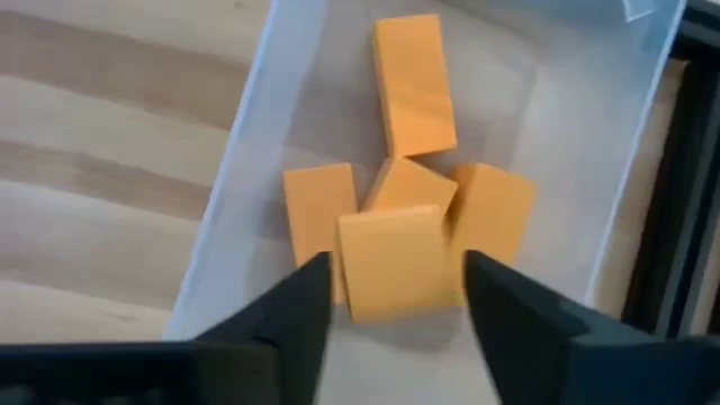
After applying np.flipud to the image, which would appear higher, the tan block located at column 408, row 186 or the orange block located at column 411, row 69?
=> the tan block
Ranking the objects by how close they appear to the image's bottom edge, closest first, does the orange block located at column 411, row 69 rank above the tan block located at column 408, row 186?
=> no
